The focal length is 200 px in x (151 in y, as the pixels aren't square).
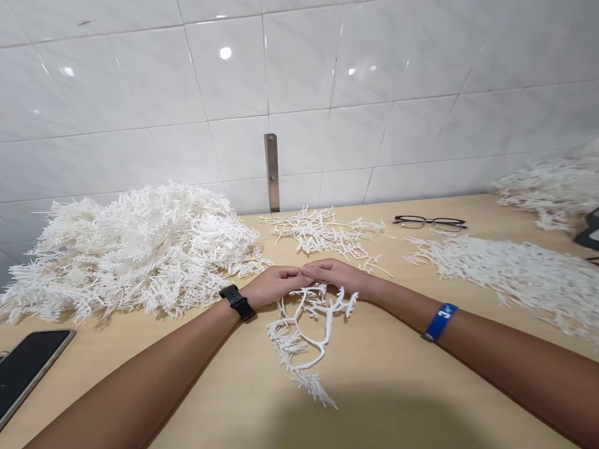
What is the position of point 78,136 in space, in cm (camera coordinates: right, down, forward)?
(-54.0, -29.4, 38.0)

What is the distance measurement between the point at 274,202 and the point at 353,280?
426 mm

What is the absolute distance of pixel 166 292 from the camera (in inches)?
11.21

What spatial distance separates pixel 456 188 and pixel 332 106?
56.0 centimetres

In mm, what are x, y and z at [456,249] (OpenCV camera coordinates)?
(314, 70, 500)

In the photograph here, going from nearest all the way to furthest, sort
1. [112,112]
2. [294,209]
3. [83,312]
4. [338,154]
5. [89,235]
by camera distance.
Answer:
1. [83,312]
2. [89,235]
3. [112,112]
4. [338,154]
5. [294,209]

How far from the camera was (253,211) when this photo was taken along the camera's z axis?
653mm

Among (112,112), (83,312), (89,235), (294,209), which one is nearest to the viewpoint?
(83,312)

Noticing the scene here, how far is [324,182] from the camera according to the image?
664mm

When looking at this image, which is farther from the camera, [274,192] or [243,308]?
[274,192]

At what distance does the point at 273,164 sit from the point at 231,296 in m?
0.466

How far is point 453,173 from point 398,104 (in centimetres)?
34.9

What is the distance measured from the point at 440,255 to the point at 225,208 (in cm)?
47.9

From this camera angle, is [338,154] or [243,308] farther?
[338,154]

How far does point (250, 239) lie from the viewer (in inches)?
16.00

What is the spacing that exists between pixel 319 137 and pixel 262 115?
166 mm

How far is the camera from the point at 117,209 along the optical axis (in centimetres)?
27.6

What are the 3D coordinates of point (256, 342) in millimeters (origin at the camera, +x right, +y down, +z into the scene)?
(-64, 238, 289)

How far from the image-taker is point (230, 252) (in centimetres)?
37.9

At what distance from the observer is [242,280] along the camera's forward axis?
0.381 meters

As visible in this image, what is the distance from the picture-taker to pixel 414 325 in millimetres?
322

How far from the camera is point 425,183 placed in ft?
2.476
